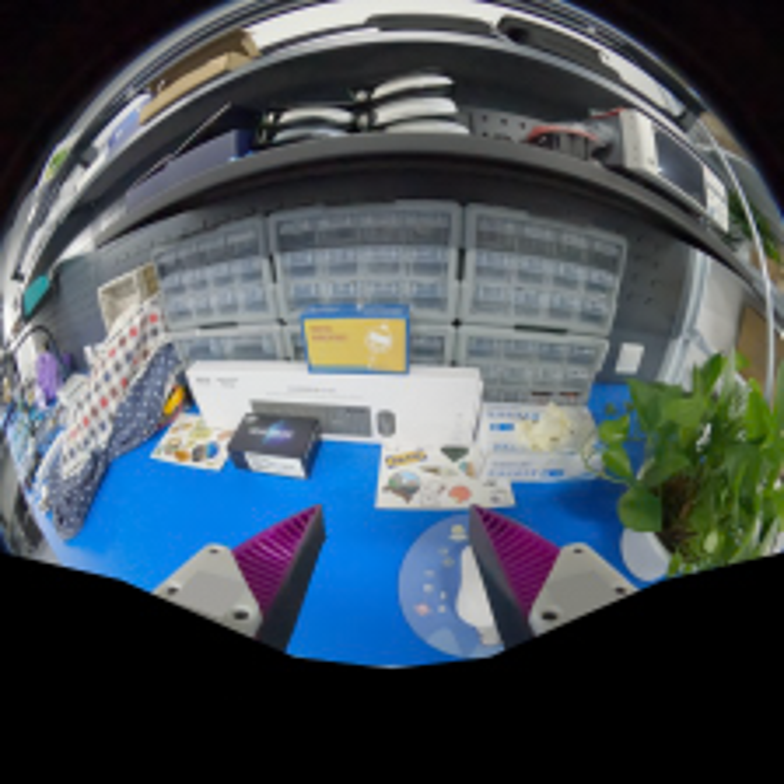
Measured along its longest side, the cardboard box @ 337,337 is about 15.0 centimetres.
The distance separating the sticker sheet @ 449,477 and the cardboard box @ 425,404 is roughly 12.2 centimetres.
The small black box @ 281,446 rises 5.4 centimetres from the table.
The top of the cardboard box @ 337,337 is 23.4 centimetres above the table.
